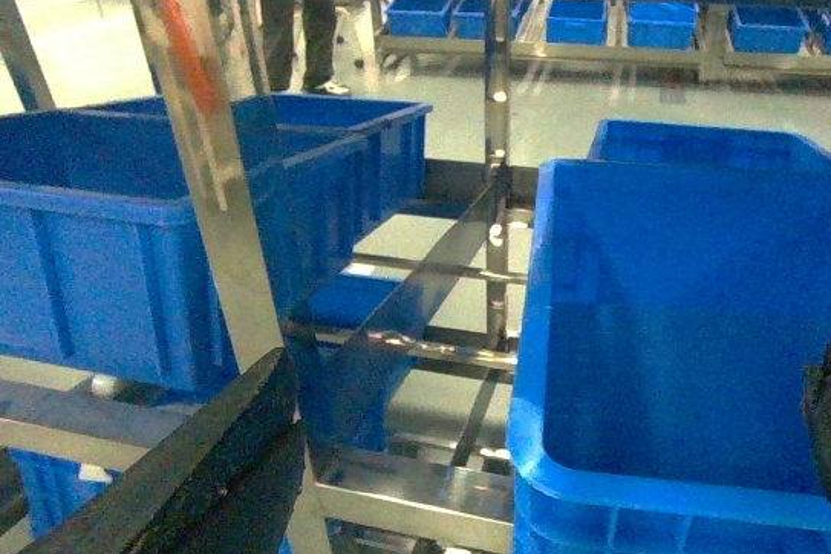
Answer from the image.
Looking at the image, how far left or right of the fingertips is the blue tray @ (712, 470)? 150 millimeters to the right
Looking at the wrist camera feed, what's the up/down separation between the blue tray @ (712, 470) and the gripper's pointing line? 322 millimeters down
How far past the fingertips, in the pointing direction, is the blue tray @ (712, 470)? 233 millimeters
